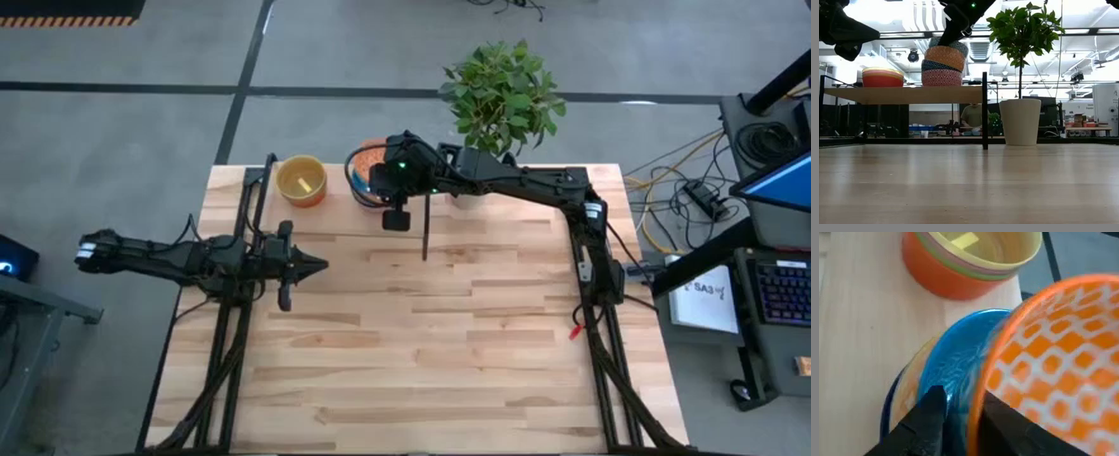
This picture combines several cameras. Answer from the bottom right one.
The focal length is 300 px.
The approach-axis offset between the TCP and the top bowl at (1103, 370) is 3.8 cm.
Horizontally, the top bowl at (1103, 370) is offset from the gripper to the right.
